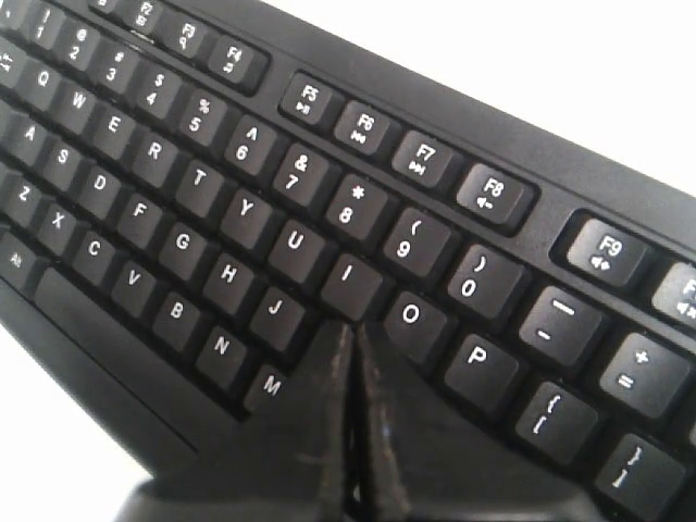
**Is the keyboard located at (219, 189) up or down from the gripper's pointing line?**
up

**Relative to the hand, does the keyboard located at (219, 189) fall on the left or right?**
left

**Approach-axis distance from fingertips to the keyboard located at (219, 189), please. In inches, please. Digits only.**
2.2

